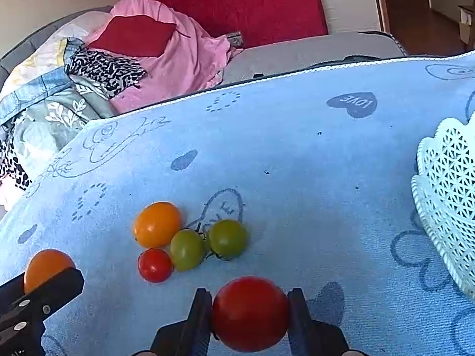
Which way, closer to the camera or farther from it, must the soft red tomato near 251,314 be carried to arrive at the green tomato near 227,235? farther
Assuming the soft red tomato near 251,314 stays put, should the green tomato near 227,235 be carried down or up in the picture to reach it? down
Would you say the green tomato near 227,235 is wider than 4.2 centimeters? no
